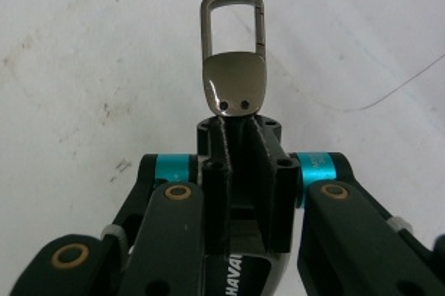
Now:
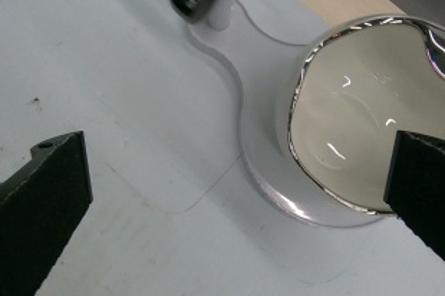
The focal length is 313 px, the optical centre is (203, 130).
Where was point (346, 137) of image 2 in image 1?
out of view
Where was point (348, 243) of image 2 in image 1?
out of view
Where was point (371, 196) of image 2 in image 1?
out of view
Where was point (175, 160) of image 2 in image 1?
[358, 23]
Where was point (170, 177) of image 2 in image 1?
[344, 51]
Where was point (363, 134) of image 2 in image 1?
out of view
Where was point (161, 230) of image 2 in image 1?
[318, 135]
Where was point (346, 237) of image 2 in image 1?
out of view
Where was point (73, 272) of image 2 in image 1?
hidden
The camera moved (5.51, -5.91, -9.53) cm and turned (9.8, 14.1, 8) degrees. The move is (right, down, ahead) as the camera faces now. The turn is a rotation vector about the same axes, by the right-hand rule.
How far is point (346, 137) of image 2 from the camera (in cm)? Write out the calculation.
Same point in image 1: out of view, so can't triangulate
Estimated depth: about 26.0 cm
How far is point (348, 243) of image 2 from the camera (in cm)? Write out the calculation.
Same point in image 1: out of view, so can't triangulate
Estimated depth: about 26.8 cm
